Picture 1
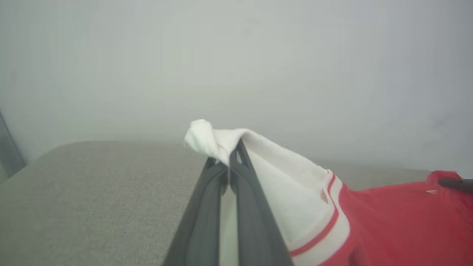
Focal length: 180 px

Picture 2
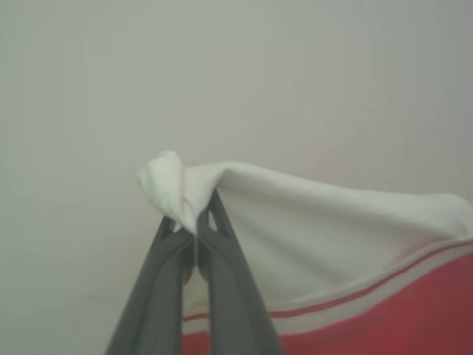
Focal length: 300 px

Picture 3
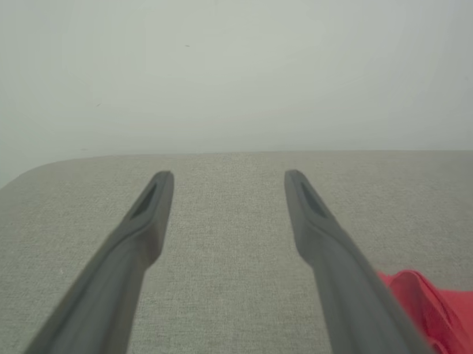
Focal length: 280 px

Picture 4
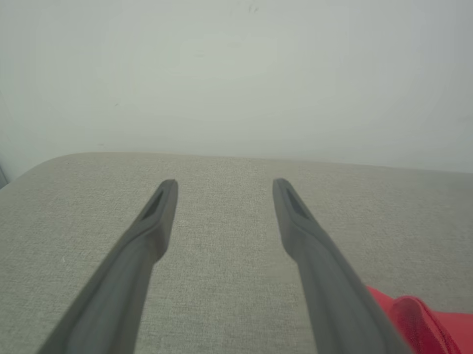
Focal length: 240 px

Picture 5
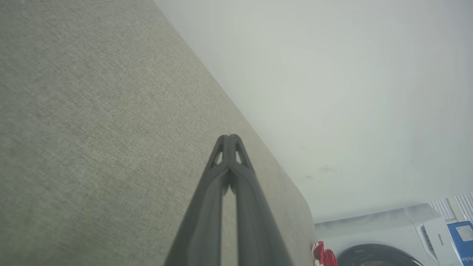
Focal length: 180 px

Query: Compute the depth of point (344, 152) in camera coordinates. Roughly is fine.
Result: 78 centimeters
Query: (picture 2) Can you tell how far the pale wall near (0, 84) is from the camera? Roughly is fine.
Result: 26 centimeters
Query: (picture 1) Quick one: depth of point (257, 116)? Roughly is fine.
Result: 55 centimeters
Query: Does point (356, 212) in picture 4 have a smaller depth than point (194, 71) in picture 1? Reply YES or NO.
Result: YES
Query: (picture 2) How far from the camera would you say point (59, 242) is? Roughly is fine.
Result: 29 centimeters
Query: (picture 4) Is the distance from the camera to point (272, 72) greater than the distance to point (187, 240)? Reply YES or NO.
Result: YES
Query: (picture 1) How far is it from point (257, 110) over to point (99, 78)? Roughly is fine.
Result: 44 centimeters
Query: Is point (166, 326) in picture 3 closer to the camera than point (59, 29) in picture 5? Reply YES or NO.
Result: NO
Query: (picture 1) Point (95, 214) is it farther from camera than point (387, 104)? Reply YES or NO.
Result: NO
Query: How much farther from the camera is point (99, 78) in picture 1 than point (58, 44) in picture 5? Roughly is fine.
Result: 33 centimeters
